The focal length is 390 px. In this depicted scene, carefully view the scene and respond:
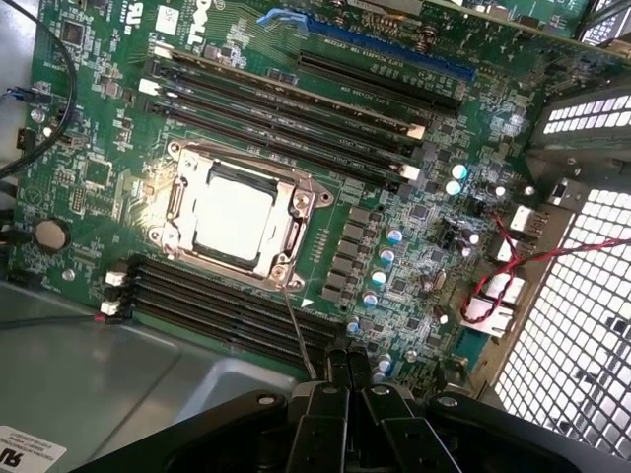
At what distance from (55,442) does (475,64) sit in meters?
0.255

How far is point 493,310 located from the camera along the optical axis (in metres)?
0.201

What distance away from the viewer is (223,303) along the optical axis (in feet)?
0.809

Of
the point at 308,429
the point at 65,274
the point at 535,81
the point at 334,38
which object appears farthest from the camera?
the point at 65,274

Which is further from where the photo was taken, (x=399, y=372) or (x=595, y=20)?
(x=399, y=372)

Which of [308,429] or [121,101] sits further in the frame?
[121,101]

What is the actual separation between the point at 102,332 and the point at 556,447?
24.6 centimetres

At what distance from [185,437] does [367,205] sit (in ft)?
0.556

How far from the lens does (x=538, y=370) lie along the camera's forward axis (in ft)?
0.570

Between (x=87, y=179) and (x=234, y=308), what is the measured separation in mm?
123

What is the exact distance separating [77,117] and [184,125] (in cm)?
6.9

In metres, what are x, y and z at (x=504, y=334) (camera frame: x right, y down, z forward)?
(0.102, 0.051, 0.208)

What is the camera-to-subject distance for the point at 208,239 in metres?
0.235

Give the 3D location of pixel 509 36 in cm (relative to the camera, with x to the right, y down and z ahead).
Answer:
(7.3, -7.7, 14.4)

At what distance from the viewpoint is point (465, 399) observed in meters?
0.100

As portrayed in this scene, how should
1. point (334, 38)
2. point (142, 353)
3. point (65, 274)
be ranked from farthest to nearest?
point (65, 274) > point (142, 353) > point (334, 38)

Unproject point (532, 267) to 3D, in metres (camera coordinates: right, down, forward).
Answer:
(0.114, 0.014, 0.202)

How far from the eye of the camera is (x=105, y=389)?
200mm

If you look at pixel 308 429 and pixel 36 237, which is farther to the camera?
pixel 36 237

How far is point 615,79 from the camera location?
150 millimetres

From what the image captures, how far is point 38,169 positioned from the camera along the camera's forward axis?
24.5 cm

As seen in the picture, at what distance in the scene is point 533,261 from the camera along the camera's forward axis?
0.203 metres

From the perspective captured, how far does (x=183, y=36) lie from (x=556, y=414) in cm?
26.0
